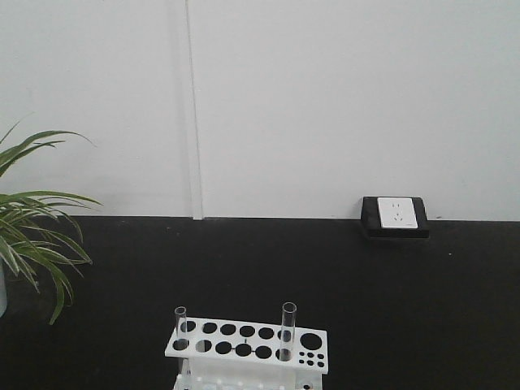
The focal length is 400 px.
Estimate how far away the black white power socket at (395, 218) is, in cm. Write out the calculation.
Physical size ≈ 10.8 cm
Edge pixels: (395, 197), (395, 238)
Size in the image = 238 - 197 = 41 px
Depth = focal length * physical size / size in the image = 400 * 10.8 / 41 = 105.4 cm
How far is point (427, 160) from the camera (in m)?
1.000
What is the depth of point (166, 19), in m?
0.877
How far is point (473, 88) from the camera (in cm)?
91.9
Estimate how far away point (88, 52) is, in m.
0.914
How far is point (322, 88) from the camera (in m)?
0.926
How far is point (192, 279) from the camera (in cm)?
84.3
